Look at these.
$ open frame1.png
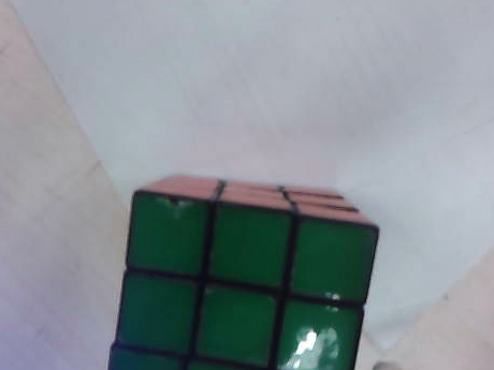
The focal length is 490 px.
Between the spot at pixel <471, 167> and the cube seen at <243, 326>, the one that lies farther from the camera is the spot at pixel <471, 167>.
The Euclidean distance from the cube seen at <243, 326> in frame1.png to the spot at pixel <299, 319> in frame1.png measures 0.014 m.
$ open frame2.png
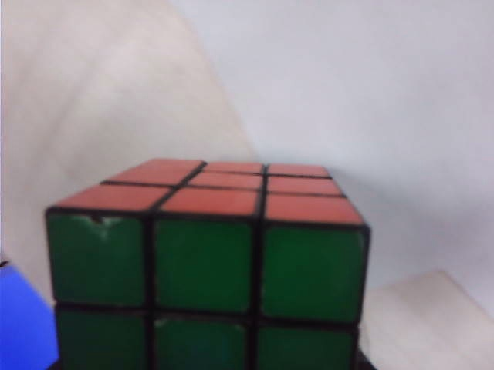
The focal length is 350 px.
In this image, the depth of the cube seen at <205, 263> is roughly 0.065 m.
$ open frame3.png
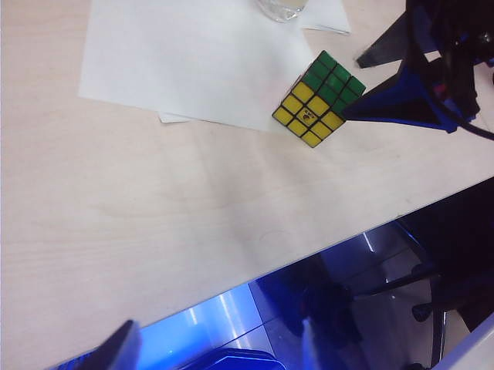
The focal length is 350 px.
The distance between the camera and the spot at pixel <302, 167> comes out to 0.357 m.
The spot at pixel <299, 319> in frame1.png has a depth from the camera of 0.117 m.
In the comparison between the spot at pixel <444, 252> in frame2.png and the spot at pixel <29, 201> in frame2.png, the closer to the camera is the spot at pixel <444, 252> in frame2.png.
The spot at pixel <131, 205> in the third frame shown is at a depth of 0.271 m.
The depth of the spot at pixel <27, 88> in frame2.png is 0.156 m.
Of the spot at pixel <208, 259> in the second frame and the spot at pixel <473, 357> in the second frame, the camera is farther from the spot at pixel <473, 357> in the second frame.
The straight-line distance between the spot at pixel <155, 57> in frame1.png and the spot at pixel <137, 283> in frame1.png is 0.085 m.
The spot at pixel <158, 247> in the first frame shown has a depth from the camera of 0.116 m.
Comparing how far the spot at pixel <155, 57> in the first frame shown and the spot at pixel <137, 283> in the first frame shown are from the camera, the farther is the spot at pixel <155, 57> in the first frame shown.
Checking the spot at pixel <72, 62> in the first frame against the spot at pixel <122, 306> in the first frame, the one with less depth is the spot at pixel <122, 306> in the first frame.
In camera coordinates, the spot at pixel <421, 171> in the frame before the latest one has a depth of 0.112 m.
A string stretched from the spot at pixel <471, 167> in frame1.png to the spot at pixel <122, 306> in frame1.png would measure 0.122 m.
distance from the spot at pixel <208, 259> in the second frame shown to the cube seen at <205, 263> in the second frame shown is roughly 0.001 m
